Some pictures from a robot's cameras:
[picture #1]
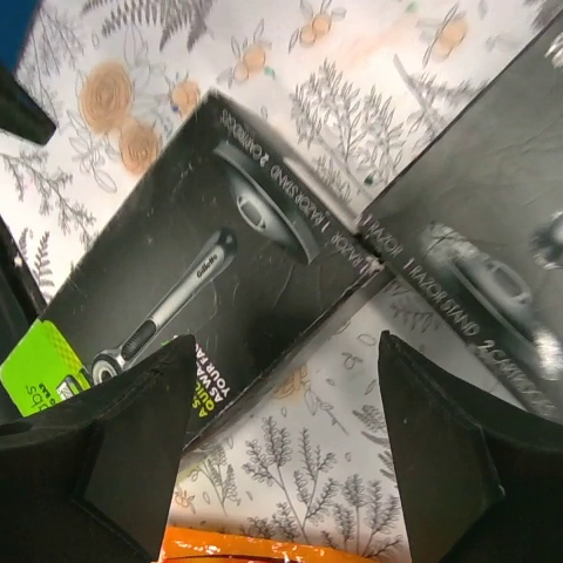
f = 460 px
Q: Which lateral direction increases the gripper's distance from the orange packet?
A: right
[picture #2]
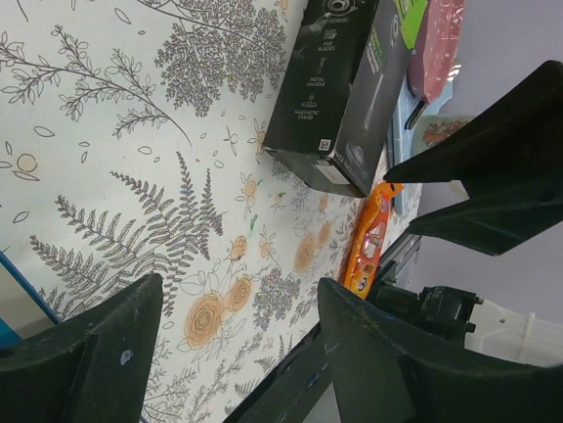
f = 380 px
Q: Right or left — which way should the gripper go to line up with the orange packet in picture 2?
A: right
